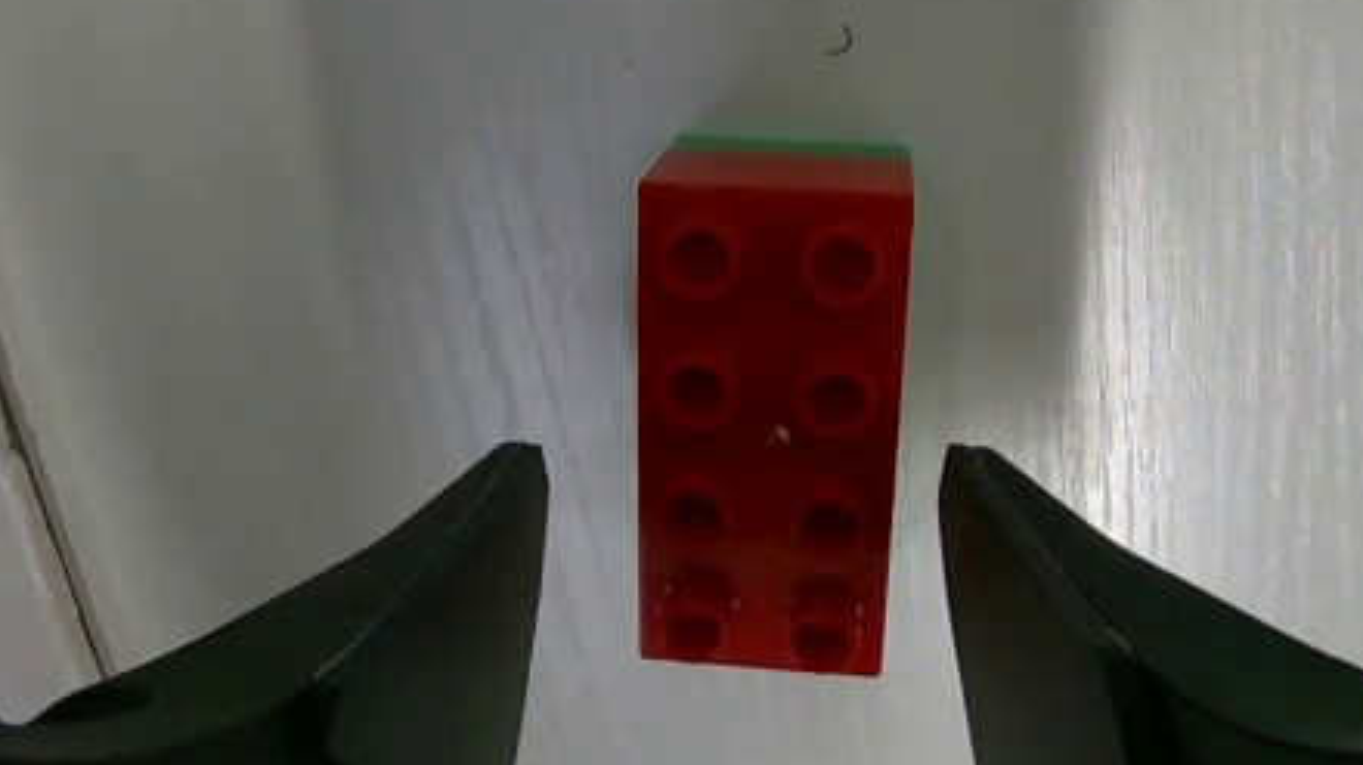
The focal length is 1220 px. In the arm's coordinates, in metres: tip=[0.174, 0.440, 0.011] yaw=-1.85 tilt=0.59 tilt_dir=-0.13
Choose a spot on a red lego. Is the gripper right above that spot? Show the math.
Red lego: pixel (772, 246)
Spot straight below the gripper: (740, 467)
Gap right in the picture ≈ 0.004 m
Gap up in the picture ≈ 0.028 m
Picture right, in the arm's axes = (cos(yaw), sin(yaw)) = (cos(-1.85), sin(-1.85)) = (-0.276, -0.961)
Picture up, in the arm's axes = (-sin(yaw), cos(yaw)) = (0.961, -0.276)
Move = gap right × picture right + gap up × picture up = 0.004 × (-0.276, -0.961) + 0.028 × (0.961, -0.276) = (0.026, -0.012) m
Target = tip + move = (0.174, 0.440) + (0.026, -0.012) = (0.200, 0.428) m
Length of the move = √(0.026² + (-0.012)²) = 0.029 m
Lined up (within 0.02 m)? 0.029 ≥ 0.02, so no
